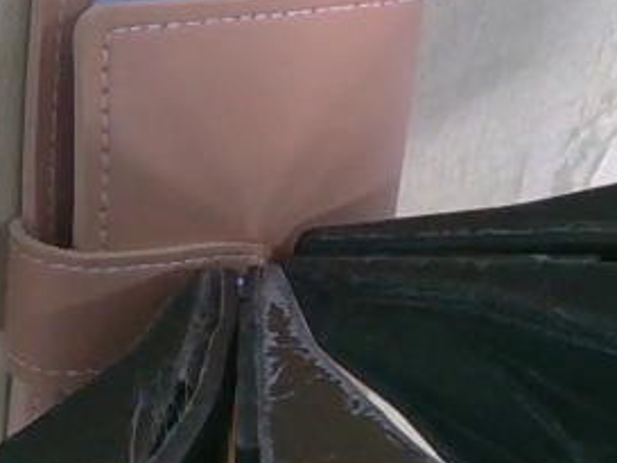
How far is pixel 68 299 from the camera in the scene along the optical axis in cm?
14.7

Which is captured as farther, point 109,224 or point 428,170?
point 428,170

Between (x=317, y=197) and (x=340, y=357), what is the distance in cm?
2.9

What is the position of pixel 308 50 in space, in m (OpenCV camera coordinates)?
(0.000, -0.030, 0.159)

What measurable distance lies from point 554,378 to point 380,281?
28 mm

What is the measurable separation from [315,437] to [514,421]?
6.4cm

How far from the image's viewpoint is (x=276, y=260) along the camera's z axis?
168mm

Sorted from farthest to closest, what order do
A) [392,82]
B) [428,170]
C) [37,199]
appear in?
[428,170]
[392,82]
[37,199]

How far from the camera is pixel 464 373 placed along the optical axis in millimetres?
144

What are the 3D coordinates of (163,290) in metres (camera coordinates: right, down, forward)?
(-0.023, 0.009, 0.155)

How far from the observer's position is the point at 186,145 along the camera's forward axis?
0.151 meters

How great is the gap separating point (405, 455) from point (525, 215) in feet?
0.218

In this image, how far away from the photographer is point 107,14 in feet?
0.445

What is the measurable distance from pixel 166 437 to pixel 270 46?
8.5cm

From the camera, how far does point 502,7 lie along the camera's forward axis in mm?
218

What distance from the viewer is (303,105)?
16.1 cm

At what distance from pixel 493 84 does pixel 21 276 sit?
0.410 feet

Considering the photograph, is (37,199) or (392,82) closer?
(37,199)

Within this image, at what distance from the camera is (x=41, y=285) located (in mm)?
145

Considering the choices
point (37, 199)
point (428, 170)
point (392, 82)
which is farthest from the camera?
point (428, 170)

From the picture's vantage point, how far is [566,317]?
0.400 feet

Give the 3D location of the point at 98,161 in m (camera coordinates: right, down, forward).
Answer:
(-0.031, -0.011, 0.144)
